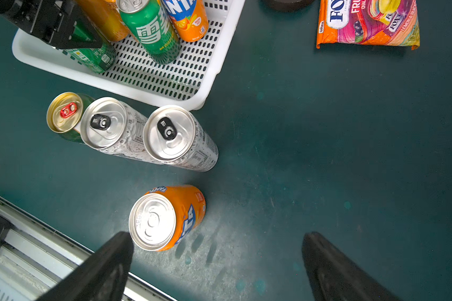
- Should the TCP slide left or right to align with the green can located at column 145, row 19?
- That's left.
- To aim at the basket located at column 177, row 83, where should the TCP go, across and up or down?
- 7.3 centimeters left and 2.8 centimeters up.
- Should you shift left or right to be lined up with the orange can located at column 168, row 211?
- I'd say left.
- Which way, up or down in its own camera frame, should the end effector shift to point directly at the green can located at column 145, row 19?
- Up, in the camera frame.
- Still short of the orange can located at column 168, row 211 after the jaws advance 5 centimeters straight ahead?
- Yes
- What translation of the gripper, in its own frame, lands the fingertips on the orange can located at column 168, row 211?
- Move 4.9 centimeters left, 5.9 centimeters down and 7.7 centimeters forward.
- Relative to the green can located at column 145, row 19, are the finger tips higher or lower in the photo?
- The finger tips are lower in the photo.
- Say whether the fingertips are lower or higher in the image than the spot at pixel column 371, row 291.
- In the image, the fingertips appear higher than the spot at pixel column 371, row 291.
